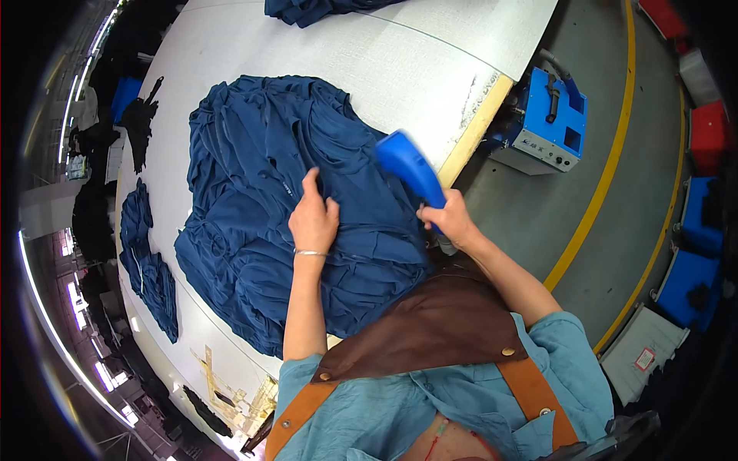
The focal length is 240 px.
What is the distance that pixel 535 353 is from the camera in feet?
0.684

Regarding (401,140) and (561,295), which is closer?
(401,140)

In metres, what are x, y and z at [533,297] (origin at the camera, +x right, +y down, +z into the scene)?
(0.245, 0.120, 0.312)

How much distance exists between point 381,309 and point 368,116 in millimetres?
407

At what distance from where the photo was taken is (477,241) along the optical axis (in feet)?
1.169

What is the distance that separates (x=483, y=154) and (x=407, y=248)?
886mm

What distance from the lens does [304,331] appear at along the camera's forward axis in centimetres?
33.4

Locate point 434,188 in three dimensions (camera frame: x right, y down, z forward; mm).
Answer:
(83, -55, 361)

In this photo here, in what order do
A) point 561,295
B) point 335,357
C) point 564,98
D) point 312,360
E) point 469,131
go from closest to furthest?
point 335,357 → point 312,360 → point 469,131 → point 564,98 → point 561,295

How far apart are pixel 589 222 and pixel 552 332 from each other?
1346mm

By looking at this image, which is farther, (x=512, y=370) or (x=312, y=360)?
(x=312, y=360)

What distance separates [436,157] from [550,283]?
134.1 cm

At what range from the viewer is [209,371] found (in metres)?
0.869

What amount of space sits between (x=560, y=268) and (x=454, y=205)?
1.317 metres

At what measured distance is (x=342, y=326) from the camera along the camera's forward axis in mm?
439

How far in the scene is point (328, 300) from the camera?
1.367 feet

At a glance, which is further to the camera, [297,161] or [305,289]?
[297,161]

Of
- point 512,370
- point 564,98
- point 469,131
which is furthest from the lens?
point 564,98

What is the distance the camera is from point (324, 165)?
42.4cm

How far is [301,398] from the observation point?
0.695 ft

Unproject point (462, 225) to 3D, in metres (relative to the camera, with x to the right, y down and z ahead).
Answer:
(0.128, 0.004, 0.363)

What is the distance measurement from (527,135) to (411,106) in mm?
471

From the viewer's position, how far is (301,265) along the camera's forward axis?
14.01 inches
